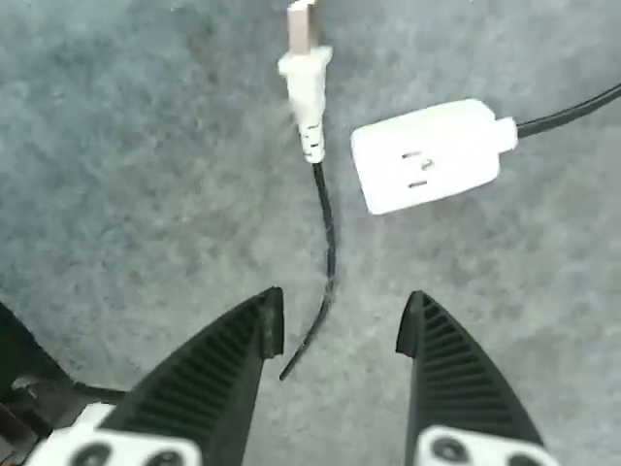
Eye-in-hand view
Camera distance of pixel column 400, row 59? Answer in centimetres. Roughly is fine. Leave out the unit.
16

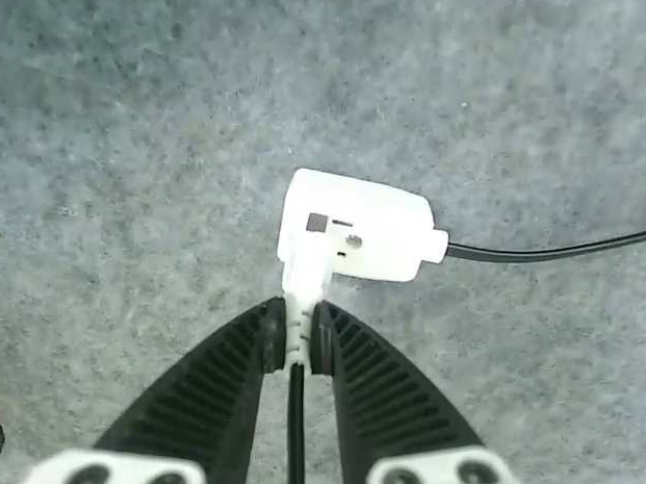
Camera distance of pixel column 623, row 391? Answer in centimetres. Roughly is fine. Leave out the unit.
20

